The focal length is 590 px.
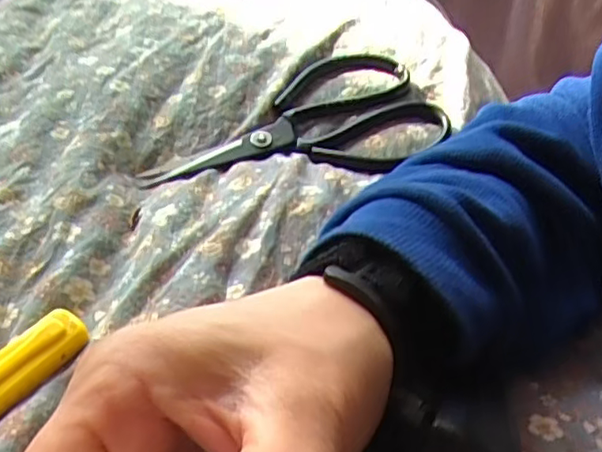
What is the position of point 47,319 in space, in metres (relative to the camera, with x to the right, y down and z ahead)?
(-0.101, 0.037, 0.236)

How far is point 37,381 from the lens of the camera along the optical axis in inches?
8.94

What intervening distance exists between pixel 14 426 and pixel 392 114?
25.7 cm

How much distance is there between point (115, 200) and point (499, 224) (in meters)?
0.185

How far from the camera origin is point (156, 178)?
0.322 metres

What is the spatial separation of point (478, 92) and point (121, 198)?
0.247 meters

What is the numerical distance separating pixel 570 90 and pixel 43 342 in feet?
0.933

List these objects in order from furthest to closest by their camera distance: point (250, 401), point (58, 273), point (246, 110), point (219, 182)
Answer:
point (246, 110) > point (219, 182) > point (58, 273) > point (250, 401)

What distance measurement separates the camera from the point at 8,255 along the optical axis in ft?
0.870

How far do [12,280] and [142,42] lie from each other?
19.4 cm

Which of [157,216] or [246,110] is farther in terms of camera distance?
[246,110]

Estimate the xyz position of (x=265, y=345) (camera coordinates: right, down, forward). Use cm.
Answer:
(-0.9, 3.1, 15.1)

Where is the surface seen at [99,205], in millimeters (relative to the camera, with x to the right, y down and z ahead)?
(-99, -10, 290)

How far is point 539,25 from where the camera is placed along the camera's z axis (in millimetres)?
1413

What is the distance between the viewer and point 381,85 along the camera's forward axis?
14.98 inches

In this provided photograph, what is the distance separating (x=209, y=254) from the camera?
0.878 feet

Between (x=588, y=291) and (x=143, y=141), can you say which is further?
(x=143, y=141)

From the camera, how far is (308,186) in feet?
1.008

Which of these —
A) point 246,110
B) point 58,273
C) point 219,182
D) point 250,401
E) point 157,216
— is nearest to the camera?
point 250,401

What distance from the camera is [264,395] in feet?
0.460

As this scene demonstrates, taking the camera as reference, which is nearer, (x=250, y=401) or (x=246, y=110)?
(x=250, y=401)

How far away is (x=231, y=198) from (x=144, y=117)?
85 mm

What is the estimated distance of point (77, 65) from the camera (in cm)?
36.5
